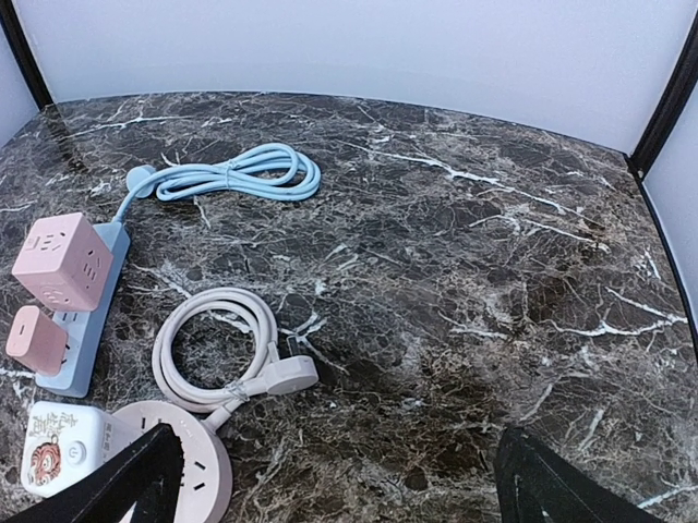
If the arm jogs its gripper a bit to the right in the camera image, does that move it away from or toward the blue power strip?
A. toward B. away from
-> B.
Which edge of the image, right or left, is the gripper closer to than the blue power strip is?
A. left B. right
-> B.
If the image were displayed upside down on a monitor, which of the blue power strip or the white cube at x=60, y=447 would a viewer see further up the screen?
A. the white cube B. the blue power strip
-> A.
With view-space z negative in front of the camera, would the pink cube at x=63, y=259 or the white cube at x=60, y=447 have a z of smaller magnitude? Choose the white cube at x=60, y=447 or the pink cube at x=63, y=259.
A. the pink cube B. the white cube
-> B.
